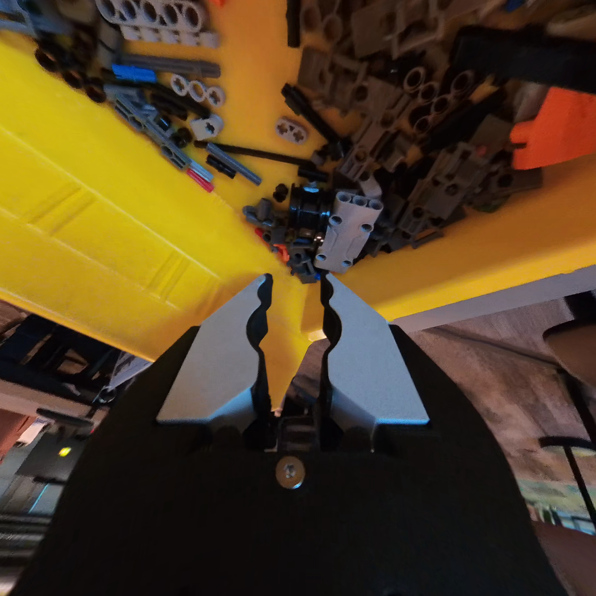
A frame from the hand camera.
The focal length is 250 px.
What's the depth to pixel (364, 265)? Answer in cm. Format: JSON

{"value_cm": 16.0}

What's the depth to pixel (1, 254)? Answer in cm. Format: JSON

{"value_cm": 8.7}

What's the depth to pixel (78, 104)? Answer in cm. Format: JSON

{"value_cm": 11.2}

What's the depth to pixel (573, 431)? Answer in cm. Format: JSON

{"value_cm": 202.7}

What's the depth to pixel (34, 228)? Answer in cm. Format: JSON

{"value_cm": 9.4}

What's the depth to pixel (316, 394)? Answer in cm. Format: JSON

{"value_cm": 258.5}

Tell me the distance between the camera and pixel (59, 96). Answer in cm. Format: JSON

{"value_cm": 10.8}

how far is it pixel (59, 96) to pixel (316, 394)
Answer in cm. Format: JSON

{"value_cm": 271.9}

